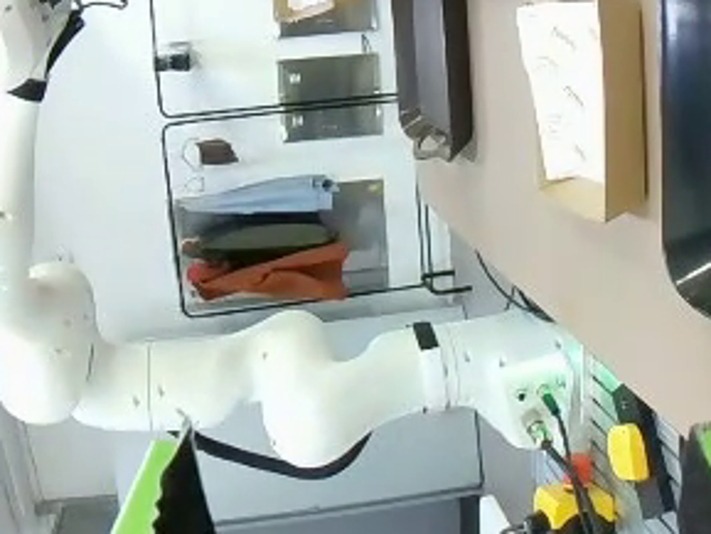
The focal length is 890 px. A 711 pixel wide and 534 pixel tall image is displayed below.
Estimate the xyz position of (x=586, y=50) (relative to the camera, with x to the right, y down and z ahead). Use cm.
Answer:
(15.6, -14.6, 57.8)

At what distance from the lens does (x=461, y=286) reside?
459.0 cm

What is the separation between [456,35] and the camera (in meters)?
0.892

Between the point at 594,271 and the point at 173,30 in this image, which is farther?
the point at 173,30

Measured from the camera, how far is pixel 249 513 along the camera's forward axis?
476.2 cm

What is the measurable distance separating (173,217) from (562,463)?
3.656 m

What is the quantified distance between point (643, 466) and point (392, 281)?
3.784 metres

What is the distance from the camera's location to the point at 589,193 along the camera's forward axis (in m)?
0.595

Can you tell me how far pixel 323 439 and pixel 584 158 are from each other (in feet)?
1.831

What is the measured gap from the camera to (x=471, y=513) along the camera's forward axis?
4.873 metres

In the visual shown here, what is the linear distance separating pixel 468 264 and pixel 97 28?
219.9 centimetres

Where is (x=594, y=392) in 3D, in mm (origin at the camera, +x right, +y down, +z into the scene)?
(284, 153, 1041)

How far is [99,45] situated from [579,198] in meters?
4.040

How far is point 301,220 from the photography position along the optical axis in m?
4.554

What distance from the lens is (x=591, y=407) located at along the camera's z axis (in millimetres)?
1047

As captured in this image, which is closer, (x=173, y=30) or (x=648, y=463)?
(x=648, y=463)

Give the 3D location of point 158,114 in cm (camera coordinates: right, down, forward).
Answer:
(-98.9, -74.8, 434.2)

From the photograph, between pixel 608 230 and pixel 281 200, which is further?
pixel 281 200

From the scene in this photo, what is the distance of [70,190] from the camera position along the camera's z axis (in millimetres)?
4375

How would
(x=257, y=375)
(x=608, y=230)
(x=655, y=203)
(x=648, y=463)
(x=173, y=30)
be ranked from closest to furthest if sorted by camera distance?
(x=655, y=203), (x=608, y=230), (x=648, y=463), (x=257, y=375), (x=173, y=30)

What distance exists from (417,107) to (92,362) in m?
0.520

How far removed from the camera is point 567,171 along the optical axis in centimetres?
62.9

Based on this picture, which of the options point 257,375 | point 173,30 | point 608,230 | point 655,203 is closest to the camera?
point 655,203
